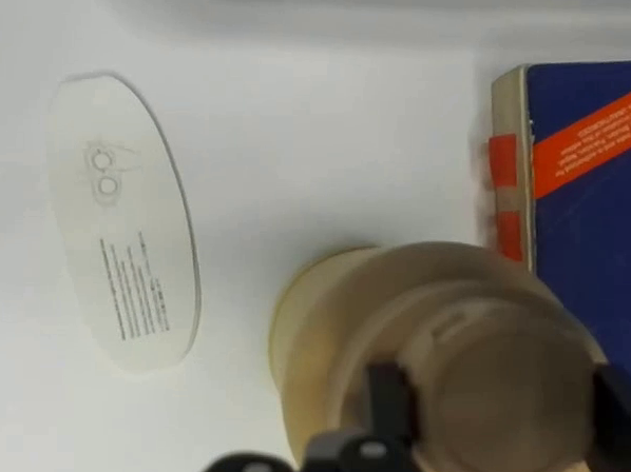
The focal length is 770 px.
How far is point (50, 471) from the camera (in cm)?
40.5
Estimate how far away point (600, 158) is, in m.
0.38
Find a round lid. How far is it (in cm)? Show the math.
Location: (500, 366)
Edge pixels: (414, 388), (591, 401)
Span in pixels = sqrt((591 - 414)^2 + (401 - 388)^2) = 177 px
Real span: about 3.8 cm
Distance = focal length * real span / span in pixels = 770 * 3.8 / 177 = 16.5 cm
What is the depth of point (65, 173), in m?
0.39
